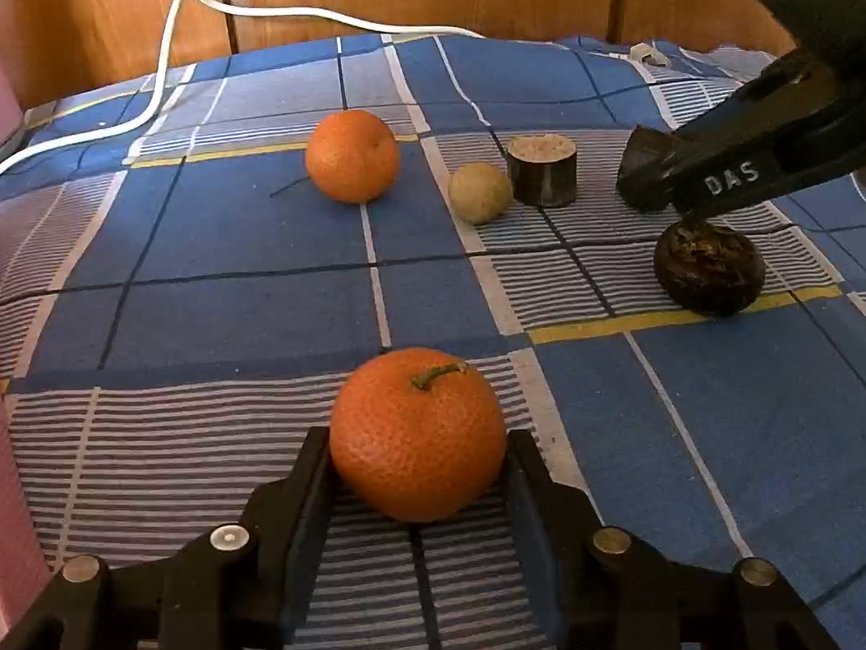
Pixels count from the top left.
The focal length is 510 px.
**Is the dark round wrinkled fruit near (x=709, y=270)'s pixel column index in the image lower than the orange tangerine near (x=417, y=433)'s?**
No

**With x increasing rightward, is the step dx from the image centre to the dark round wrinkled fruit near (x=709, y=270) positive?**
Yes

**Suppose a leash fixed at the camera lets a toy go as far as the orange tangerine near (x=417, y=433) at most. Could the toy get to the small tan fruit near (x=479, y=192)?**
No

